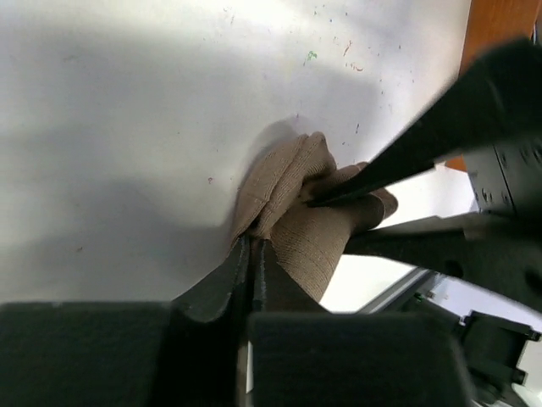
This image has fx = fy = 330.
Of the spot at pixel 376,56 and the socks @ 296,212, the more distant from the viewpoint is the spot at pixel 376,56.
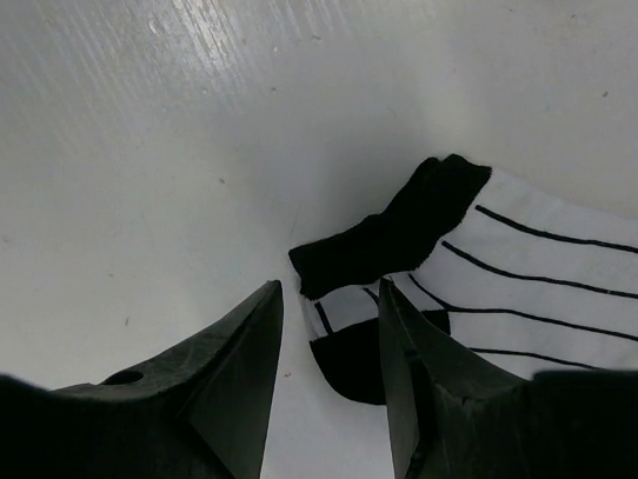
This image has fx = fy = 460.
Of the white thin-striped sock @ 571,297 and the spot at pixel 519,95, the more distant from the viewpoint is the white thin-striped sock @ 571,297.
